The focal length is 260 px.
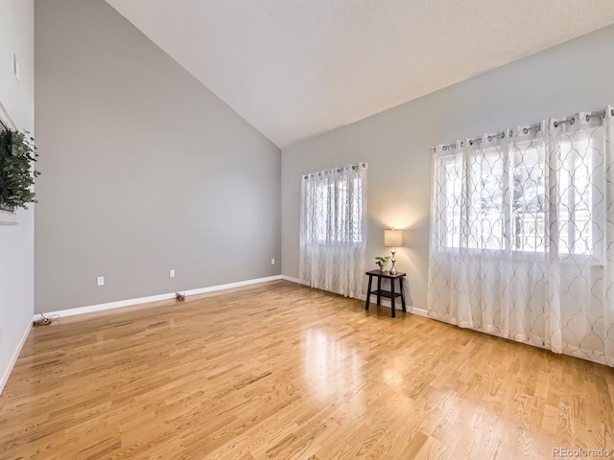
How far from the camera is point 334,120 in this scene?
4.45m

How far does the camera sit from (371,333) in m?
2.98

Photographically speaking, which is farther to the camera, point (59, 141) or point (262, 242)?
point (262, 242)

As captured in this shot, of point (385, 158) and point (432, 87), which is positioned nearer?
point (432, 87)

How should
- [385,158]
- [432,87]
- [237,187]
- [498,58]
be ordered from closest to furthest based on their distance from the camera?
1. [498,58]
2. [432,87]
3. [385,158]
4. [237,187]

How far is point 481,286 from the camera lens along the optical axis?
2990 mm

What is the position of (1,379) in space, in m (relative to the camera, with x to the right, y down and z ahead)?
(-2.25, 1.10, 1.93)

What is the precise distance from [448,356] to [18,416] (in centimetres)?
322

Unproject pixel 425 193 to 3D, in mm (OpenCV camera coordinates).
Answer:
(1586, -494, 3510)

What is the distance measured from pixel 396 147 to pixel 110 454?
413 cm

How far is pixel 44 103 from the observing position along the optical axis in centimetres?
328

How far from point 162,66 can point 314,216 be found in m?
3.52

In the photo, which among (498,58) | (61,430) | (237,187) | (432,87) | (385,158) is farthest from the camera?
(237,187)

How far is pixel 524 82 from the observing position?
272cm

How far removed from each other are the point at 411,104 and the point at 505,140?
1.33 meters

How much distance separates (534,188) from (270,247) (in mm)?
4453

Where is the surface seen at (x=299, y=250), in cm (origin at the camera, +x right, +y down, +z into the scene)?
(-15, 43, 545)

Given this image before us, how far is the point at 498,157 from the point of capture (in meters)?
2.87

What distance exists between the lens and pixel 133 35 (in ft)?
12.9

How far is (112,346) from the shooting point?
2.61m

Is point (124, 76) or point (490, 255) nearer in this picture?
point (490, 255)

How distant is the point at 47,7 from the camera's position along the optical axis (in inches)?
129

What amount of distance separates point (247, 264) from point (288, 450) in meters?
4.09
